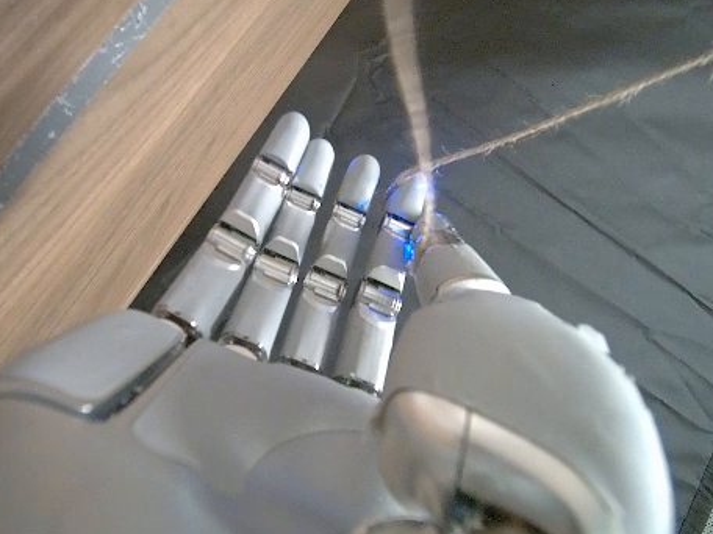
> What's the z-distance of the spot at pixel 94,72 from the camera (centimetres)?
Its depth is about 18.6 cm.
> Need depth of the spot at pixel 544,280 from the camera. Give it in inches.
Roughly 21.6 in from the viewpoint.
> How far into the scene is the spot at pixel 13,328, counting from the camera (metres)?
Somewhere near 0.229 m.
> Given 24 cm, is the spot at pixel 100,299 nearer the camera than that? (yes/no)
no
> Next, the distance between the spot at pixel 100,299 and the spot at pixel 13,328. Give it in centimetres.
Estimated: 9.4 cm.
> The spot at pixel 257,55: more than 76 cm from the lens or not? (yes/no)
no
